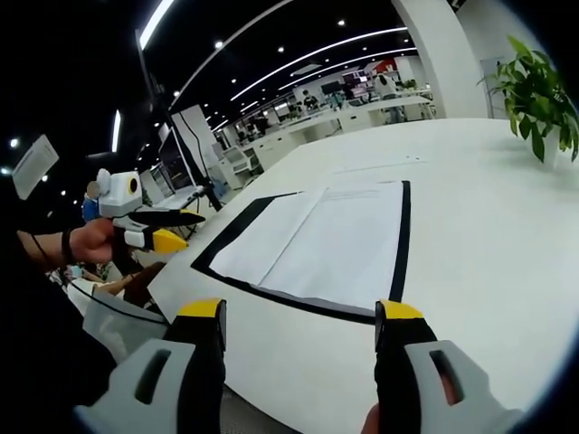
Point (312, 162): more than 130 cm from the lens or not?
no
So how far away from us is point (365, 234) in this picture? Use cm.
Maybe 28.3 cm.
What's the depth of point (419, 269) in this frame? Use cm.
Roughly 20.0 cm.
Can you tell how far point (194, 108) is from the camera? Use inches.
Around 152.9 in.
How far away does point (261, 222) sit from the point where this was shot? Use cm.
48.2 cm, roughly.
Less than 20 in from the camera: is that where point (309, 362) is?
yes
